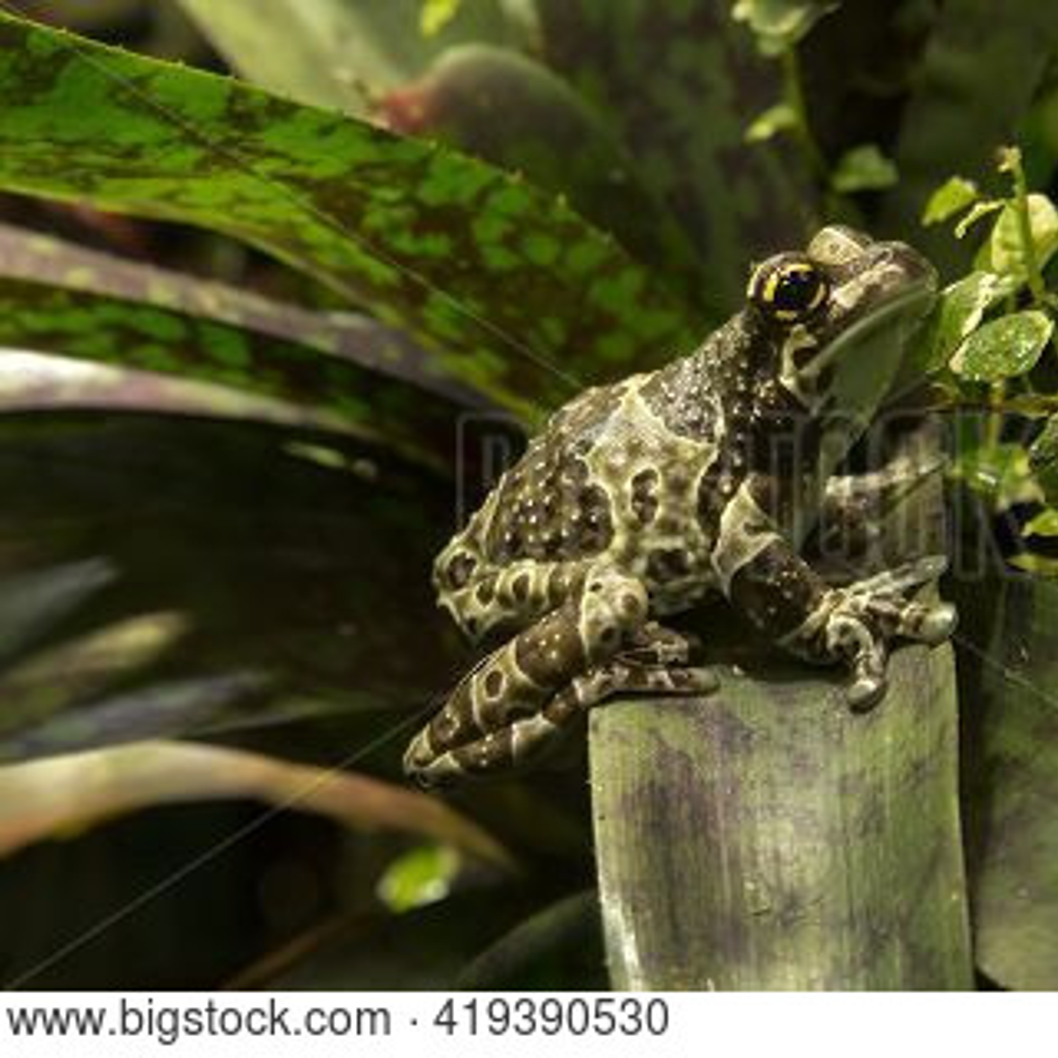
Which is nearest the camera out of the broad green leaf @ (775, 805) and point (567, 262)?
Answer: The broad green leaf @ (775, 805), it seems.
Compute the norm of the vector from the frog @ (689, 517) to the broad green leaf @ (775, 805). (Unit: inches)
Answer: Roughly 2.1 in.
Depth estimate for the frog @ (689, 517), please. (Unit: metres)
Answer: The depth is 0.345 m.
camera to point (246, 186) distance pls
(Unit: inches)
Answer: Roughly 13.5 in.
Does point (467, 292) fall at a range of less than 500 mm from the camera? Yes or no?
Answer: Yes.
